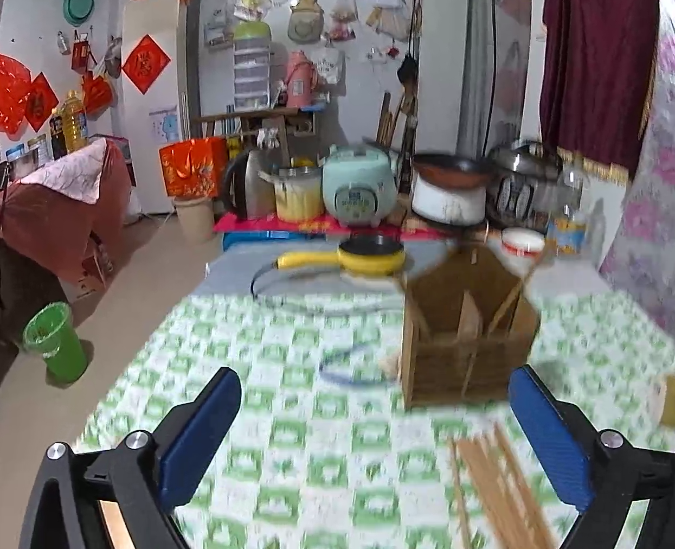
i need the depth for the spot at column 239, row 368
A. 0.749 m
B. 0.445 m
B.
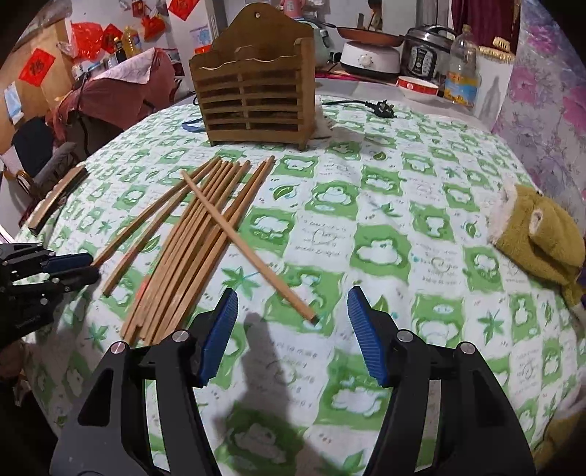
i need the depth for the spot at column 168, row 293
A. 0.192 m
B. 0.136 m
B.
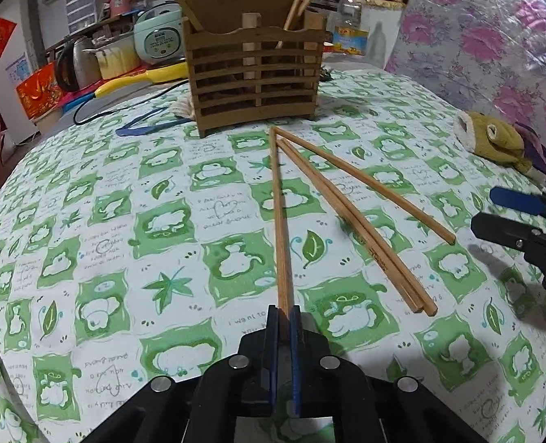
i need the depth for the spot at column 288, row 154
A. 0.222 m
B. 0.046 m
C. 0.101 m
A.
